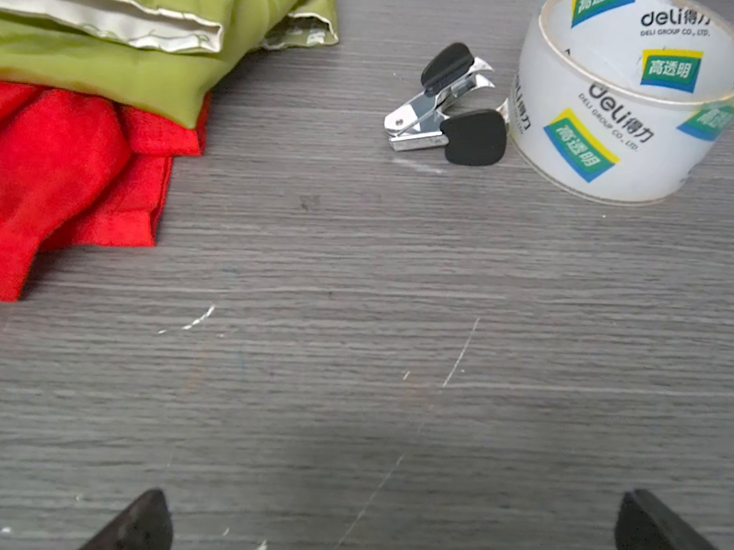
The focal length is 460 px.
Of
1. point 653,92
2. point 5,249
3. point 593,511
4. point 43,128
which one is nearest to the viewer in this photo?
point 593,511

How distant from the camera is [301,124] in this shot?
0.22m

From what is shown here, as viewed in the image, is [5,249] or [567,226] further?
[567,226]

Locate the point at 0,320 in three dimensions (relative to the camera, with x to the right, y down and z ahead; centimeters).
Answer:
(-12.5, 1.4, 17.0)

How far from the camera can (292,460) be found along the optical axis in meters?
0.14

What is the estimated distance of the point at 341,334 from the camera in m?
0.16

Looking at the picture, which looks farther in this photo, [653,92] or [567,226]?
[653,92]

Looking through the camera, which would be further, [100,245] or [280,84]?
[280,84]

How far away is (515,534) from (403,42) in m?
0.23

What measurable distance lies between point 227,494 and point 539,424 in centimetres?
9.6

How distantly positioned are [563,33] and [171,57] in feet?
0.57

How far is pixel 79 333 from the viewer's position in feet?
0.55

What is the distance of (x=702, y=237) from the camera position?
18.6 cm

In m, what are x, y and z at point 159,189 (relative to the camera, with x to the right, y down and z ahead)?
(-0.085, -0.034, 0.195)

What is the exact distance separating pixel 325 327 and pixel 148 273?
70 mm

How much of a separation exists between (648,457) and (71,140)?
0.23 m

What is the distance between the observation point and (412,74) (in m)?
0.24

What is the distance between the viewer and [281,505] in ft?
0.45

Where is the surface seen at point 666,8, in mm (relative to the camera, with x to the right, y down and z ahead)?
(138, -115, 195)

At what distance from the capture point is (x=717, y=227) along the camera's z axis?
0.621ft

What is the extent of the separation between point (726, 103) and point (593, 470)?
0.13 metres

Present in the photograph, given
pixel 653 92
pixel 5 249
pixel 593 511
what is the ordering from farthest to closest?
pixel 653 92, pixel 5 249, pixel 593 511

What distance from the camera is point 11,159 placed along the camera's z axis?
0.18m
